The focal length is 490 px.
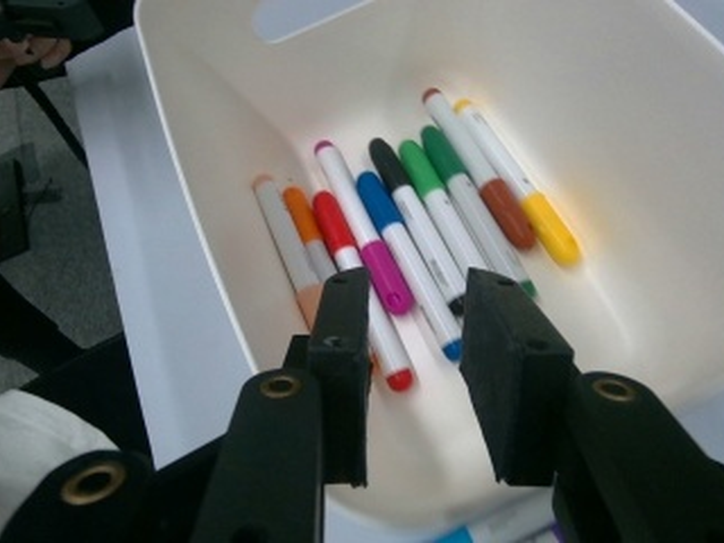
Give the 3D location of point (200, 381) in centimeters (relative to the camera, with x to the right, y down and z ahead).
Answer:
(-9.8, 6.6, 29.8)

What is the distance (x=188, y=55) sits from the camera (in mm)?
248

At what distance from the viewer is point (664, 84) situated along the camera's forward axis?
0.618 ft

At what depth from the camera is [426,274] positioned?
27.9 centimetres

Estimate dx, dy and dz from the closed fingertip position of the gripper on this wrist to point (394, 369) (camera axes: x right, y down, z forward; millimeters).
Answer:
(7, 46, 149)

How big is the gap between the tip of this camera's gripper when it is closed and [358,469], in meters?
0.045

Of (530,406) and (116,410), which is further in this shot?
(116,410)

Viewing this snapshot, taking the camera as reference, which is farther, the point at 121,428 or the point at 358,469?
the point at 121,428

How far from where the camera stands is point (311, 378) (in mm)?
70

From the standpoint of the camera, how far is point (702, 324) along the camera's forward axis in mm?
217

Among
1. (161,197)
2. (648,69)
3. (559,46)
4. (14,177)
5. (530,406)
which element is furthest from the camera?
(14,177)

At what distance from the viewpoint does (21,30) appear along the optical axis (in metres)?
0.279

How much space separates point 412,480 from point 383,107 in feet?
0.776

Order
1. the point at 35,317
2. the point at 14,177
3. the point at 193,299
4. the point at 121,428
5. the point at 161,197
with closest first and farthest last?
the point at 193,299
the point at 161,197
the point at 121,428
the point at 35,317
the point at 14,177

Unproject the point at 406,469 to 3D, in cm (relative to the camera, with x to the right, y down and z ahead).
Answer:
(2.2, 10.0, 24.7)

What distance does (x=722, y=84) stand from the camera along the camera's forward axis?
0.162 meters

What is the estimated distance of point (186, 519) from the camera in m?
0.061

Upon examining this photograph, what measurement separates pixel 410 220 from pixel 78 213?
4.065 ft

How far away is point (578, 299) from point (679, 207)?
0.080m

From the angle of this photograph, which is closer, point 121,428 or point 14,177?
point 121,428

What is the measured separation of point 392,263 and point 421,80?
13.6 centimetres

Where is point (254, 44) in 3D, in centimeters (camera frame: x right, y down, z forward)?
(-5.9, -12.6, 27.1)

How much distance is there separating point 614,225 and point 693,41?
110mm

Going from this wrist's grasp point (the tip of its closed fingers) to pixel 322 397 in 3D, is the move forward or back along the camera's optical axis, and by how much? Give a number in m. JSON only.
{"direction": "back", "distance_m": 0.039}

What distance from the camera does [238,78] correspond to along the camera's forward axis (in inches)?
11.14

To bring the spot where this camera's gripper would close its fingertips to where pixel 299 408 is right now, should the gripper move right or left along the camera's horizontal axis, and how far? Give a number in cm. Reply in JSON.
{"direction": "left", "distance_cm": 1.8}

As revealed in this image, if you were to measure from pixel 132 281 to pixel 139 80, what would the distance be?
18.5 cm
